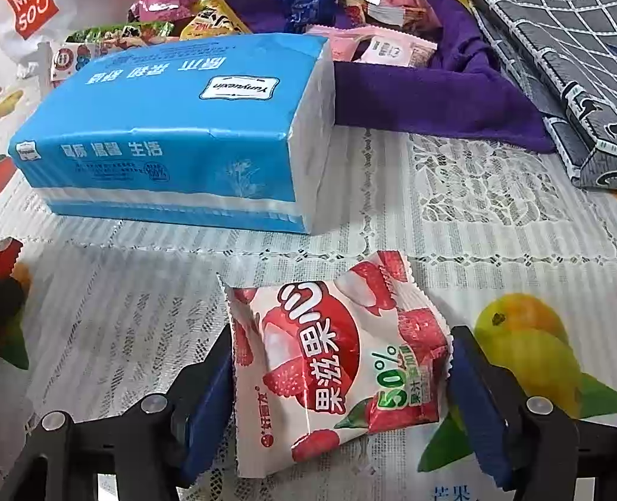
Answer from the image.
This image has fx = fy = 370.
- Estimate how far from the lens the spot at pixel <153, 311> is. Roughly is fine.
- 136 mm
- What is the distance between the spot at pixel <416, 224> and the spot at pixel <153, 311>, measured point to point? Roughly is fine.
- 115 mm
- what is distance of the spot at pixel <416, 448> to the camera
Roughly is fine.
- 96 mm
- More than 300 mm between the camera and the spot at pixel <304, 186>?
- No
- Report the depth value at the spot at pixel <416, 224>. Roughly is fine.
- 152 mm
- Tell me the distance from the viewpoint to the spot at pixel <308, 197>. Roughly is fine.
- 141 mm
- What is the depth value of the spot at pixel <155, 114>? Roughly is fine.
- 120 mm
